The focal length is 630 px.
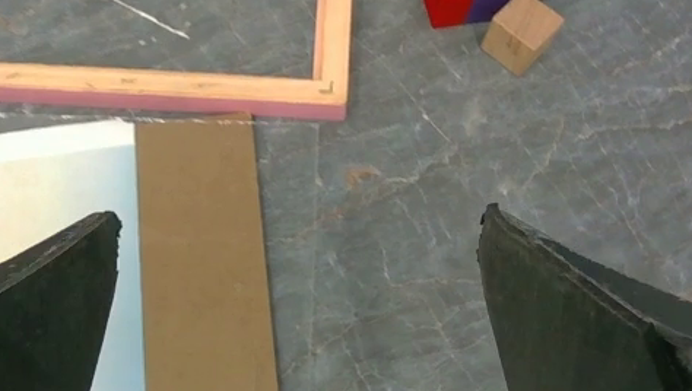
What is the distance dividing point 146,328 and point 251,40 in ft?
0.579

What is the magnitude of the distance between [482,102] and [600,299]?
0.286m

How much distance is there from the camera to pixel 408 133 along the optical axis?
35.9 cm

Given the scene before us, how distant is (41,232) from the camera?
0.321 metres

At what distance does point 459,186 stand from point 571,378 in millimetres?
250

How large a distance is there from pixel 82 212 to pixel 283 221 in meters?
0.107

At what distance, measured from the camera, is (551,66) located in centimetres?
38.0

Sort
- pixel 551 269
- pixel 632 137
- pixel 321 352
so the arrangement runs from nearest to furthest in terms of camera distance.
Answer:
1. pixel 551 269
2. pixel 321 352
3. pixel 632 137

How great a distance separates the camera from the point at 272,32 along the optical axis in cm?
37.6

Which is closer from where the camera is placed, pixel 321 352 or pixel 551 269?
pixel 551 269

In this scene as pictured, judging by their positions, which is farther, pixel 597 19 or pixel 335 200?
pixel 597 19

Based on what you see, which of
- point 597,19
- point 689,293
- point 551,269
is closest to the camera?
point 551,269

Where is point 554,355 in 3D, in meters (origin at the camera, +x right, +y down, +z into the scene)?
(0.034, 0.026, 0.109)

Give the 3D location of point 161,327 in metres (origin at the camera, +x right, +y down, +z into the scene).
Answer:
(-0.091, 0.065, 0.310)

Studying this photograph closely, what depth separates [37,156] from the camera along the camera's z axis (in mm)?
334

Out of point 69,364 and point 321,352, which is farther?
point 321,352

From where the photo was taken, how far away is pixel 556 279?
107 millimetres

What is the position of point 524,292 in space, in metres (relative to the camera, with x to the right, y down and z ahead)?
(0.033, 0.018, 0.122)

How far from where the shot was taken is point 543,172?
0.356 meters

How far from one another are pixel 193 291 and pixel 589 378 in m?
0.248

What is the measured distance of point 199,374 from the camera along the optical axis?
304 mm

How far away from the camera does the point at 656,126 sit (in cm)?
37.0

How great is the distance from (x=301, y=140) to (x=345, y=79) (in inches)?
1.65
